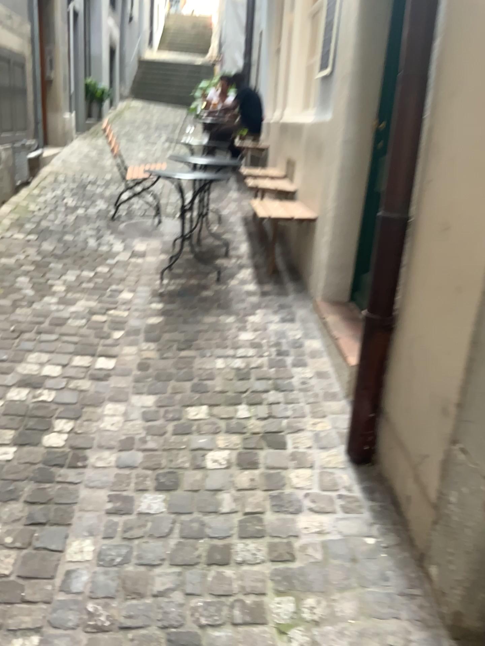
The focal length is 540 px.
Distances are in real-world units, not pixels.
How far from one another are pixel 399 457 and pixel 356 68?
7.24 feet

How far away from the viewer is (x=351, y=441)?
7.19ft

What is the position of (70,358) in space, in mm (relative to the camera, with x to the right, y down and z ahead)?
(-881, 219, 2795)

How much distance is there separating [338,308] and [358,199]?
2.20 ft

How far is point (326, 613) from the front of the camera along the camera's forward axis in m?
1.60

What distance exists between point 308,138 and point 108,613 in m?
3.77

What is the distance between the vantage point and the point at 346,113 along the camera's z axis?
10.3 ft

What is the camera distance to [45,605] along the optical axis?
1.55m

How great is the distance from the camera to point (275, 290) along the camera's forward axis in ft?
12.3

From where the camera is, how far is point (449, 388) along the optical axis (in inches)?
61.5

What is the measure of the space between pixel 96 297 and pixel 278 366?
1.38m

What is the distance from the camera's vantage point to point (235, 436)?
7.58ft

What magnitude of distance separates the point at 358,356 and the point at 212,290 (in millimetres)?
1792

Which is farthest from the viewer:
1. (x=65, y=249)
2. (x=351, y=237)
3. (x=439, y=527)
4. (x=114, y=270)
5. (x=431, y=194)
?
(x=65, y=249)

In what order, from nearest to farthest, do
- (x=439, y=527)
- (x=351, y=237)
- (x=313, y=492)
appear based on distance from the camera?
(x=439, y=527) < (x=313, y=492) < (x=351, y=237)

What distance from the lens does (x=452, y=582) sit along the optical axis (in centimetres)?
157

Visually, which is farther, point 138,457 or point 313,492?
point 138,457

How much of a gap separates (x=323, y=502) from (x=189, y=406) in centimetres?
79

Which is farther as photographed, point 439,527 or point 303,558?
point 303,558

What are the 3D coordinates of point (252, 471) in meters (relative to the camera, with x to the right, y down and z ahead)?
(0.04, 0.61, 2.12)

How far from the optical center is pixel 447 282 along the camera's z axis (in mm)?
1607

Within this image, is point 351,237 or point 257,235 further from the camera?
point 257,235

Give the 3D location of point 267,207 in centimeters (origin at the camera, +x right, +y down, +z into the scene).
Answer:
(18, -77, 380)
